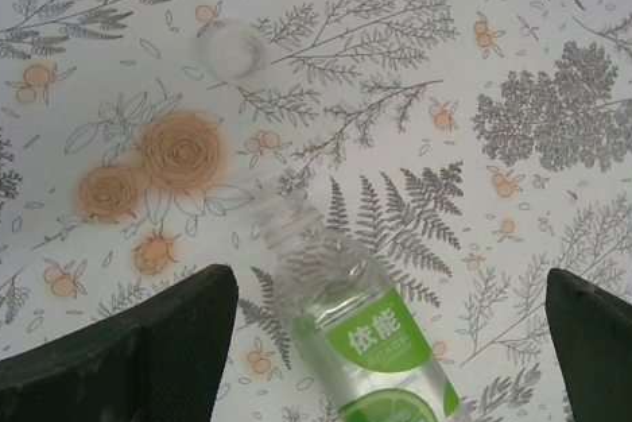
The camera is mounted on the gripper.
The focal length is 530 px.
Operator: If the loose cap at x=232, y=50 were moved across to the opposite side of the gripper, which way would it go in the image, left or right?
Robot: right
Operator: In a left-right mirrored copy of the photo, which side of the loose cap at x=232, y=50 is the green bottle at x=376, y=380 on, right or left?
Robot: left
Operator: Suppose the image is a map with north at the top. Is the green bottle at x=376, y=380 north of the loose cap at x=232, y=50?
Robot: no
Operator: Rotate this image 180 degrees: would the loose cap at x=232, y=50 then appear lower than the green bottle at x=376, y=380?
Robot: yes
